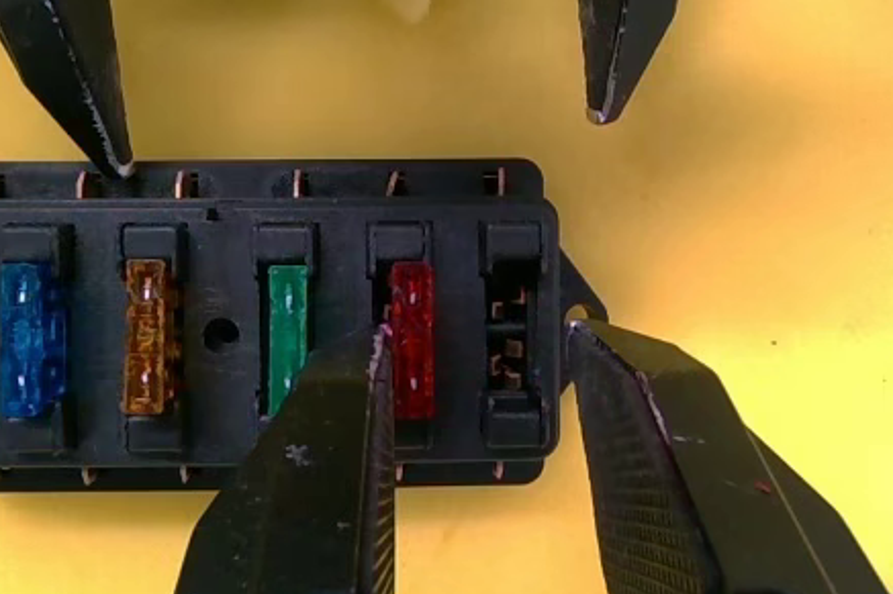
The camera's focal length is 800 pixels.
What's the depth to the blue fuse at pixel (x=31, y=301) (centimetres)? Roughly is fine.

Approx. 11cm.

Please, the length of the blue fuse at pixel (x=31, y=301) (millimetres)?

Approx. 21mm.

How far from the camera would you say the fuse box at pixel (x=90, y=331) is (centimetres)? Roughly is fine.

Approx. 12cm.

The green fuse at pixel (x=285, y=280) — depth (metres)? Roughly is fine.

Approx. 0.11m.

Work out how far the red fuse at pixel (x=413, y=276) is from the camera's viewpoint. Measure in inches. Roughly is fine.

Approx. 4in.

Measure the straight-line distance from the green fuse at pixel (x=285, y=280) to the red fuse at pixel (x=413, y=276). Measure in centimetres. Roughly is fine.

Approx. 2cm.

